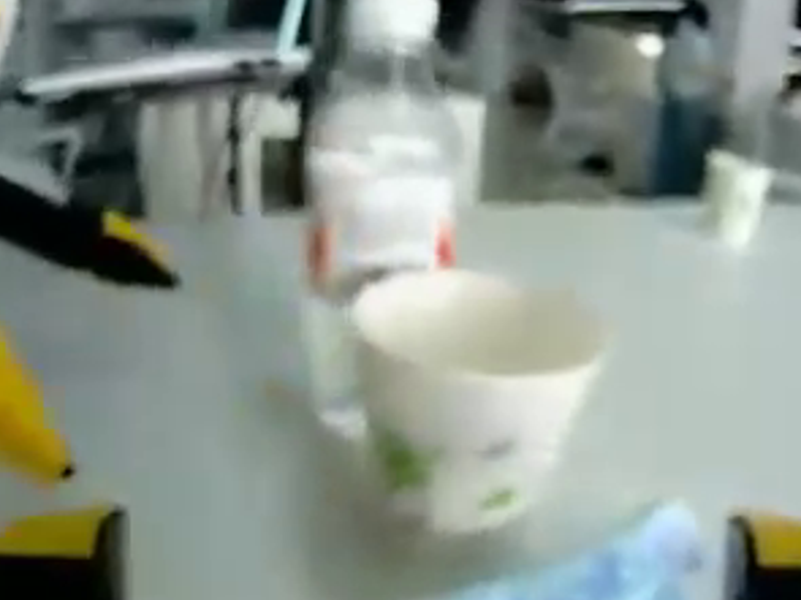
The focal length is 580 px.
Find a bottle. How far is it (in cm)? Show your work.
Pixel: (381, 134)
Opposite edges: (308, 203), (454, 203)
Apparent size = 454 − 308 = 146 px
True size ≈ 5.3 cm
Distance = focal length × true size ÷ apparent size = 580 × 5.3 ÷ 146 = 21.1 cm
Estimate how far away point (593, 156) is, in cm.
369.8
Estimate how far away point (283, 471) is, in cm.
21.2
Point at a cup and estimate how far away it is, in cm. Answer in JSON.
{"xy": [509, 384], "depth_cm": 13.9}
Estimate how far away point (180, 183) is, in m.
1.611
